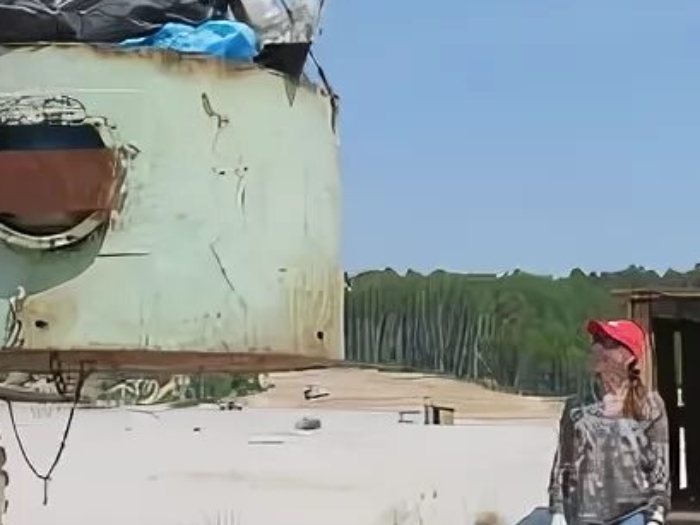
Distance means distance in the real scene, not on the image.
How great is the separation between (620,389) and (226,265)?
1802 mm

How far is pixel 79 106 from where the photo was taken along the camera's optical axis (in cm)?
553

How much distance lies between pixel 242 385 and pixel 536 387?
16.3 metres

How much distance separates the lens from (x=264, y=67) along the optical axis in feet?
19.1

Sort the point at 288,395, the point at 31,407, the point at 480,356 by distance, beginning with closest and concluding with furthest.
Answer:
the point at 31,407, the point at 288,395, the point at 480,356

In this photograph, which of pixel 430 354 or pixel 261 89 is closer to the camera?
pixel 261 89

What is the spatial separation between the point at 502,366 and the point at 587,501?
163 feet

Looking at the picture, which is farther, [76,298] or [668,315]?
[668,315]

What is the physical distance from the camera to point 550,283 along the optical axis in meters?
59.9

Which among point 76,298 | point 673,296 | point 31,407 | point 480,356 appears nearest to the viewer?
point 76,298

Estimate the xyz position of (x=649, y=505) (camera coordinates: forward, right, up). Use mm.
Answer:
(5874, 1265, -1027)

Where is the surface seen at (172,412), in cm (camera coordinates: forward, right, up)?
(3230, -403, -342)

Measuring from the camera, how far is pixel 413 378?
47826 millimetres

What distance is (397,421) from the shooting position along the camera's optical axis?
31.4m

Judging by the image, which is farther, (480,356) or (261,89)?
(480,356)

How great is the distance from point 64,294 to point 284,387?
127 feet

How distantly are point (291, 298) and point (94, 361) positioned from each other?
2.83 ft

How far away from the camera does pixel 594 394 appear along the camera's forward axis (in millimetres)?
6119

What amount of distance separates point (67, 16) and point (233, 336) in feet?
4.80

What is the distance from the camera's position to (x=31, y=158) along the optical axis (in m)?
5.53

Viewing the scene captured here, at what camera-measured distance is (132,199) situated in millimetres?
5493

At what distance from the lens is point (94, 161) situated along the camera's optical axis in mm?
5494

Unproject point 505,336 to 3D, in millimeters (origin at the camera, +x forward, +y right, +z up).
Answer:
(56231, 6264, -2961)
